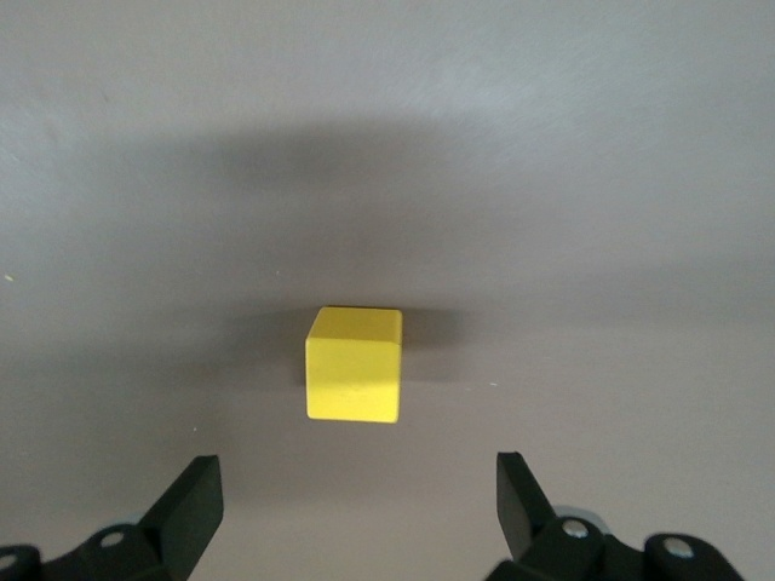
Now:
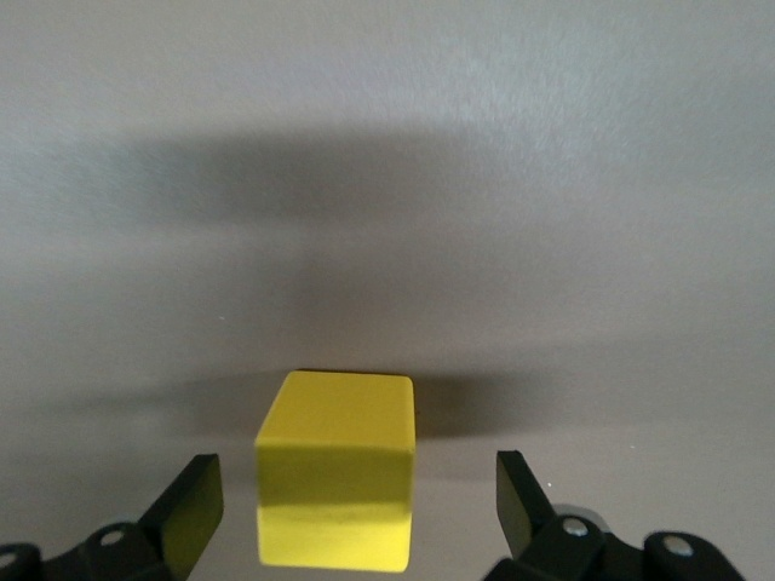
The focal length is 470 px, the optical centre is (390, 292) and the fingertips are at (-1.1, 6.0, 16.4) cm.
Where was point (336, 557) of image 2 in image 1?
[353, 412]
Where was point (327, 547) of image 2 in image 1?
[348, 406]
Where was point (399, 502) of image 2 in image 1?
[391, 377]
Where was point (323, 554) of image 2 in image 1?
[346, 411]
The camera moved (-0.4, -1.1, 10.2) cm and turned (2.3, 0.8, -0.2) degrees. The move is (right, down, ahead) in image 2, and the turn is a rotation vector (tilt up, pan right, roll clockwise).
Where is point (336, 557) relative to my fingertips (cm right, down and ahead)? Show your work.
Match in image 1: (353, 412)
Lens distortion: small
Corrected for the turn = (353, 412) rotated by (-2.3, -0.8, 0.2) degrees = (345, 432)
Parallax in y = 432 − 557 = -125 px
Pixels from centre = 432 − 292 = 140 px
Depth = (focal length × move down − pixels from centre × move ahead) ÷ parallax = (470 × (-1.1) − 140 × 10.2) ÷ (-125) = (-517 − 1428) ÷ (-125) = -1945 ÷ (-125) = 15.6 cm
Right of the camera = (x − centre x) × depth ÷ focal length = (336 − 390) × 15.6 ÷ 470 = -1.8 cm
Down from the camera = (y − centre y) × depth ÷ focal length = (557 − 292) × 15.6 ÷ 470 = 8.8 cm
Offset = (right, down, depth) − fingertips = (-1.8, 8.8, 15.6) − (-1.1, 6.0, 16.4) = (-0.7, 2.8, -0.8) cm
If I closed now, would that point be between the fingertips? no
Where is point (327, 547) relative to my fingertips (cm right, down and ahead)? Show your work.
Match in image 1: (348, 406)
Lens distortion: small
Corrected for the turn = (348, 406) rotated by (-2.3, -0.8, 0.2) degrees = (340, 426)
Parallax in y = 426 − 547 = -121 px
Pixels from centre = 426 − 292 = 134 px
Depth = (focal length × move down − pixels from centre × move ahead) ÷ parallax = (470 × (-1.1) − 134 × 10.2) ÷ (-121) = (-517 − 1366.8) ÷ (-121) = -1883.8 ÷ (-121) = 15.6 cm
Right of the camera = (x − centre x) × depth ÷ focal length = (327 − 390) × 15.6 ÷ 470 = -2.1 cm
Down from the camera = (y − centre y) × depth ÷ focal length = (547 − 292) × 15.6 ÷ 470 = 8.5 cm
Offset = (right, down, depth) − fingertips = (-2.1, 8.5, 15.6) − (-1.1, 6.0, 16.4) = (-1.0, 2.5, -0.8) cm
If I closed now, would that point be between the fingertips? no
